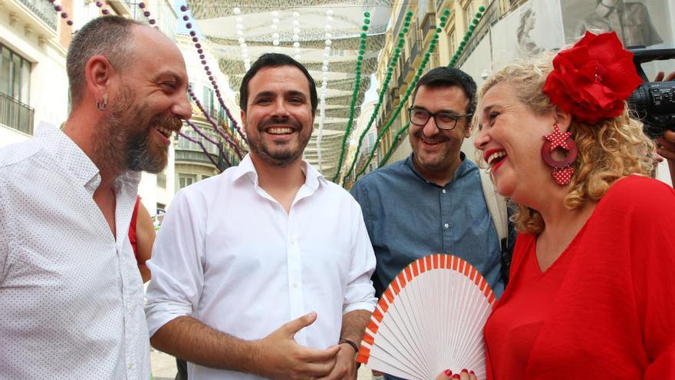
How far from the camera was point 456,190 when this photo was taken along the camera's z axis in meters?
2.77

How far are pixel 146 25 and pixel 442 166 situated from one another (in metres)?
1.61

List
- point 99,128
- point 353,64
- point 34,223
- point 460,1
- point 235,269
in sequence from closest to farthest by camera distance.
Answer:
point 34,223, point 99,128, point 235,269, point 353,64, point 460,1

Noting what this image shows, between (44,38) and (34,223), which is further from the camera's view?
(44,38)

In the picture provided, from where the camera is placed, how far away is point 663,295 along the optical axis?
4.28 ft

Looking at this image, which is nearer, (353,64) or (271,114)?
(271,114)

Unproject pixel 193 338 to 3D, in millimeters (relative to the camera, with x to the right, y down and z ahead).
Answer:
(-534, 552, 1904)

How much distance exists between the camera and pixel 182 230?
209 centimetres

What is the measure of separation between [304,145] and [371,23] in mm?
6518

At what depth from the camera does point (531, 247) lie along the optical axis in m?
1.90

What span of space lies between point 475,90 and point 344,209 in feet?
3.58

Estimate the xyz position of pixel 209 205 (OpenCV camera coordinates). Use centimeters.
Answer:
(-54, 6, 217)

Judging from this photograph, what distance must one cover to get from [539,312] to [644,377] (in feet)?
1.08

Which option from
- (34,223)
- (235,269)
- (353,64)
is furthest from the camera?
(353,64)

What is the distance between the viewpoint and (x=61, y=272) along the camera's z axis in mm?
1378

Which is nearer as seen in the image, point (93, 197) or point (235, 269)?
point (93, 197)

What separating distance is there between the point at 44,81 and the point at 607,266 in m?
16.9

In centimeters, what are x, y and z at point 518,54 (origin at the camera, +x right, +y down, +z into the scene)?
(71, -53, 201)

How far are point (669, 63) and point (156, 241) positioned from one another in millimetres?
4038

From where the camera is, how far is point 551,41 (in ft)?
15.9

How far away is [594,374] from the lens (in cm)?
141

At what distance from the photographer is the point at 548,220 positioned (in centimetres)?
179

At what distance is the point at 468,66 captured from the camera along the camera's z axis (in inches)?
260
